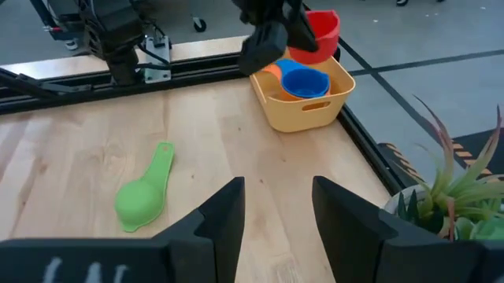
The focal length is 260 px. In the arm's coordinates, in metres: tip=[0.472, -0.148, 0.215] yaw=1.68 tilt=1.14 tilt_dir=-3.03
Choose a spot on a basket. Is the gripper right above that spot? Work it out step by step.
Basket: at (303, 106)
Spot straight below the gripper: below the picture
Gap right in the picture: about 0.063 m
Gap up in the picture: about 0.241 m
Picture right, in the arm's axes = (cos(yaw), sin(yaw)) = (cos(1.68), sin(1.68)) = (-0.109, 0.994)
Picture up, in the arm's axes = (-sin(yaw), cos(yaw)) = (-0.994, -0.109)
Move = gap right * picture right + gap up * picture up = 0.063 * (-0.109, 0.994) + 0.241 * (-0.994, -0.109) = (-0.246, 0.036) m
Target = tip + move = (0.472, -0.148) + (-0.246, 0.036) = (0.226, -0.112) m
Distance to move = sqrt((-0.246)^2 + 0.036^2) = 0.249 m
Lined up (within 0.02 m)? 0.249 >= 0.02, so no
